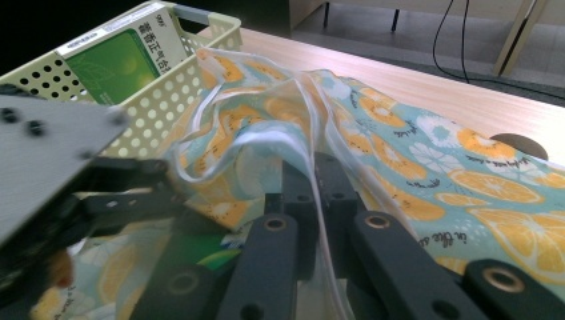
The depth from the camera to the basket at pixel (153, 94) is 29 cm.
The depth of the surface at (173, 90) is 30 cm.
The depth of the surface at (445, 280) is 5 cm.
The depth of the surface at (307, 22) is 184 cm.
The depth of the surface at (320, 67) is 42 cm.
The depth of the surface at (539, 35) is 134 cm.
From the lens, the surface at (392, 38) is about 156 cm away.
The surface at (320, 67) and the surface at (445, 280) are 40 cm apart.
